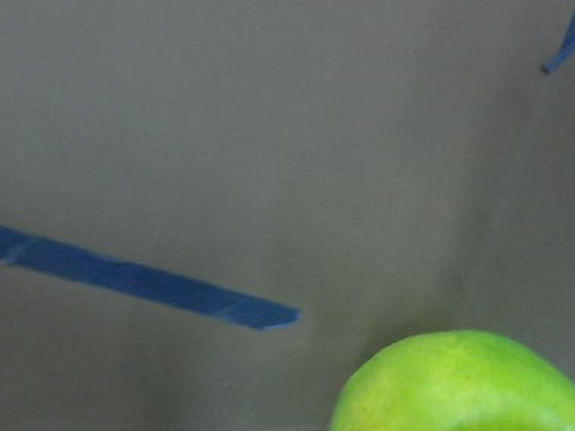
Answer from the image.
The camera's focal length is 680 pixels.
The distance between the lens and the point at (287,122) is 20.2 cm.
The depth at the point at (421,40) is 20.2 cm.
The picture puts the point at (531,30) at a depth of 20.4 cm.
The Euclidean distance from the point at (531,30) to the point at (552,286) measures 8.1 cm.
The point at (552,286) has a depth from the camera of 21.6 cm.
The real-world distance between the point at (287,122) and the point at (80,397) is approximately 10.3 cm.
